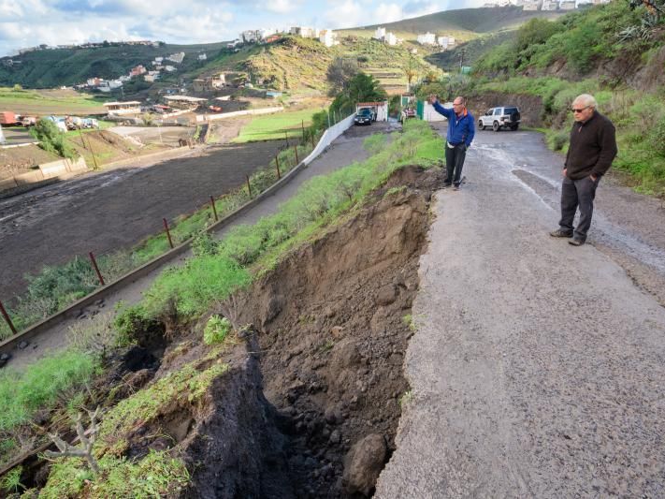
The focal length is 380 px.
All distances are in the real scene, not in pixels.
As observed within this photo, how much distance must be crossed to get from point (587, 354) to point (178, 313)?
21.7ft

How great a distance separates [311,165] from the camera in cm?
2436

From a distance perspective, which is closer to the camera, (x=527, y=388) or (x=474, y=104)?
(x=527, y=388)

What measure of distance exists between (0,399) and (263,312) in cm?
392

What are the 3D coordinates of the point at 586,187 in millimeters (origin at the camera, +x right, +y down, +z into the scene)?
(3342, -813, 5001)

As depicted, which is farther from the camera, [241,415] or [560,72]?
[560,72]

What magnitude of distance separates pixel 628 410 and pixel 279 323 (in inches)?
170

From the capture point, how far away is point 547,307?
12.9 feet

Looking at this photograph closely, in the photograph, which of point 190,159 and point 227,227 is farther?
point 190,159

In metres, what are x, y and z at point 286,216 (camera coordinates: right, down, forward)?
(-1.31, -0.93, 10.69)

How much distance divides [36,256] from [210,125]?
5044 cm

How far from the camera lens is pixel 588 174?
16.3 feet

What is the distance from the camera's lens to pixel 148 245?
657 inches

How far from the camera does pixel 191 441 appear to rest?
2.16 m

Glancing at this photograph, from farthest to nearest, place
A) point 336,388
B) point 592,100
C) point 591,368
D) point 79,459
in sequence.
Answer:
point 592,100 → point 336,388 → point 591,368 → point 79,459

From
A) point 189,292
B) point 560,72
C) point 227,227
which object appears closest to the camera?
point 189,292

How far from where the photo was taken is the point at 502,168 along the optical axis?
10780 millimetres

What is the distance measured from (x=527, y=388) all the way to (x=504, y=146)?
1485 centimetres

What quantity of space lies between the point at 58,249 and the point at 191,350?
61.6 ft

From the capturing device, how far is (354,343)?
13.1ft

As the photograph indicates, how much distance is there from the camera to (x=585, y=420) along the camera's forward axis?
2.64 metres

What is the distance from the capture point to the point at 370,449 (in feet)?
8.88

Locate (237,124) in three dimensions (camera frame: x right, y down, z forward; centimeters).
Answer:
(-1728, -2250, 6782)
